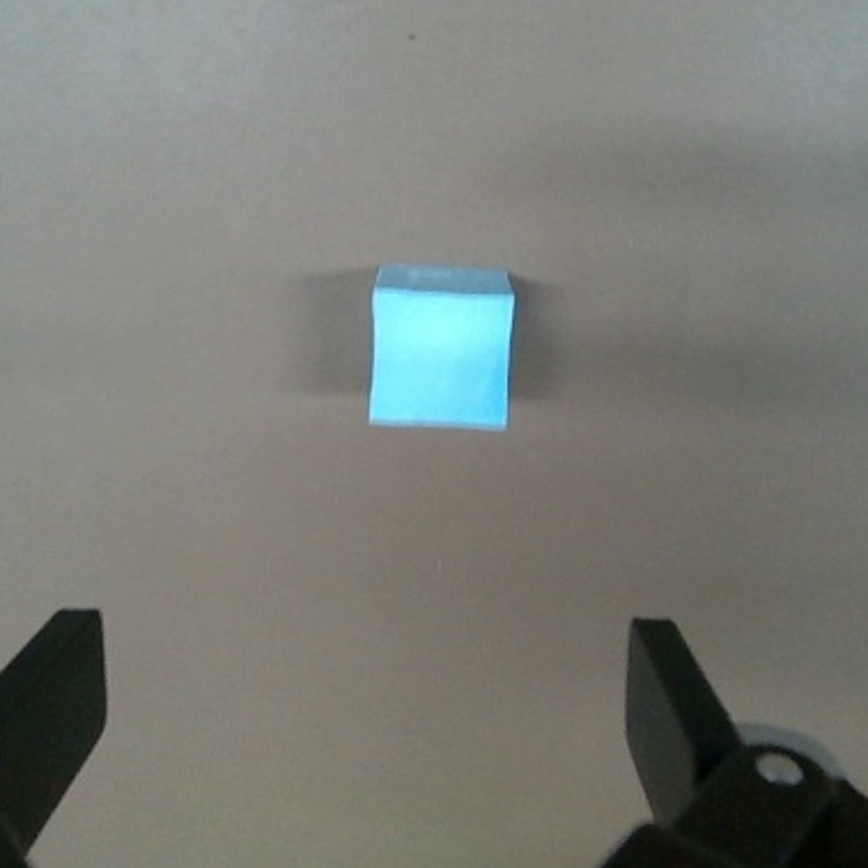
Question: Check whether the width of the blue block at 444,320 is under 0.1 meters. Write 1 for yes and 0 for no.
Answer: 1

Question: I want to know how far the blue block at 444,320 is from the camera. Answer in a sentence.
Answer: The z-distance from the camera to the blue block at 444,320 is 0.375 meters.

